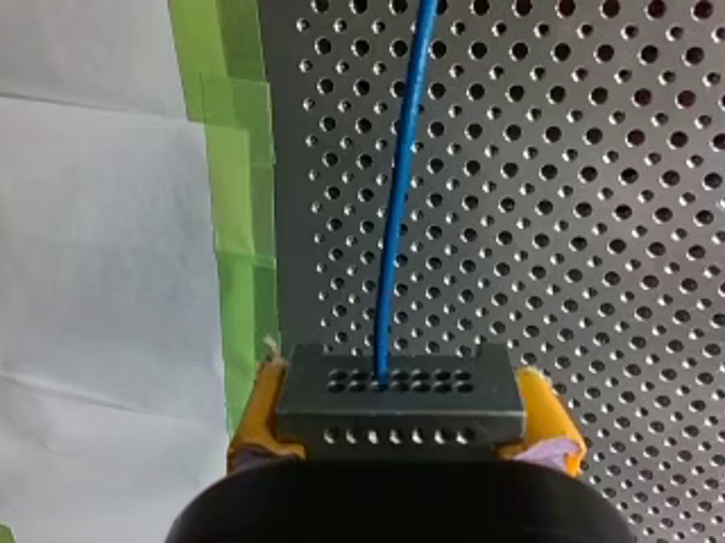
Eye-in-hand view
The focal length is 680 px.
ok so the surface at (635, 184) and the surface at (189, 306), which one is further away from the camera in this shot Answer: The surface at (189, 306)
How much greater is the camera distance to the surface at (48, 440) than to the surface at (678, 451)? Answer: 179 mm
quick check: the surface at (35, 286) or the surface at (374, 50) closer to cam? Answer: The surface at (374, 50)
The surface at (191, 220): less than 780 mm from camera? Answer: Yes
